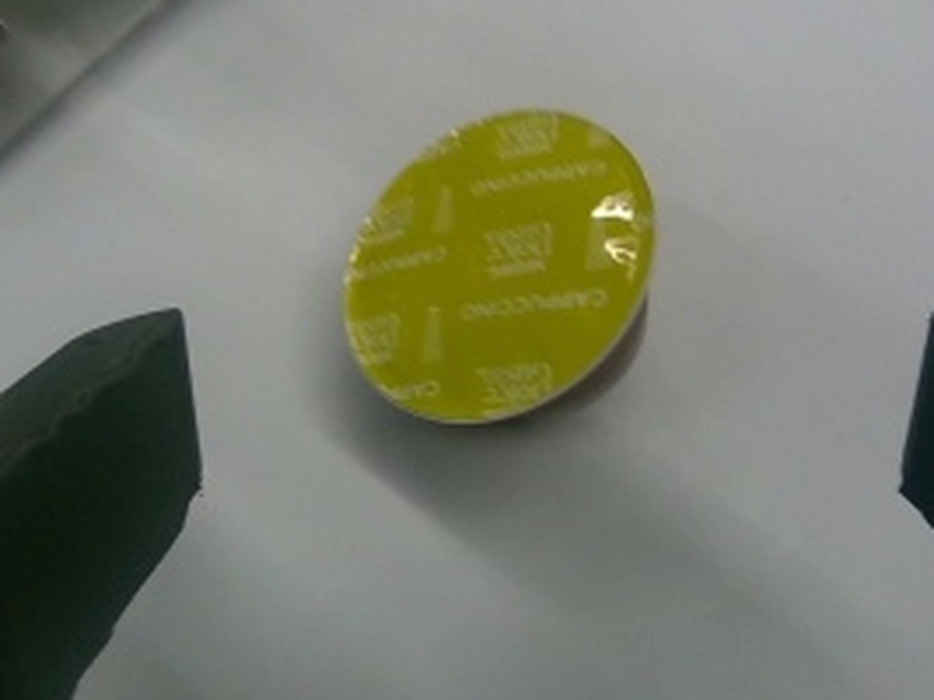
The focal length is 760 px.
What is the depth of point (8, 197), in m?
0.159
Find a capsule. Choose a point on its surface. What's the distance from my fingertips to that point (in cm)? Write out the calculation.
Where the fingertips would meet: pixel (541, 337), depth ≈ 11.2 cm
Capsule: pixel (494, 271), depth ≈ 11.6 cm
Ahead = object depth - fingertip depth = 11.6 - 11.2 = 0.4 cm
Right of the fingertips ≈ -0.7 cm
Down from the fingertips ≈ -1.0 cm
Straight-line distance = √(ahead² + right² + down²) = √(0.4² + (-0.7)² + (-1.0)²) = 1.3 cm
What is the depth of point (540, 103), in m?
0.173
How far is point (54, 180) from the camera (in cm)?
16.1
